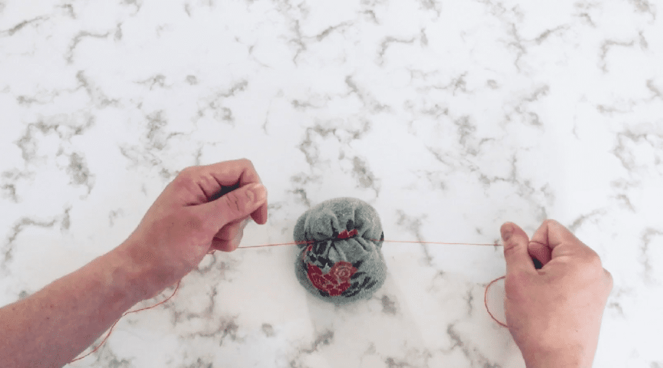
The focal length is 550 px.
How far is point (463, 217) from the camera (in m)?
0.537
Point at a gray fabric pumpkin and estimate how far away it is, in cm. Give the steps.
Position in the image: (340, 250)
Endpoints: (336, 198), (344, 302)
Size in the image = sqrt((344 - 336)**2 + (302 - 198)**2) = 104 px
True size ~ 9.0 cm
Depth = focal length * true size / size in the image = 550 * 9.0 / 104 = 47.6 cm
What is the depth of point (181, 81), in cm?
56.0
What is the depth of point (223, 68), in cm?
56.2
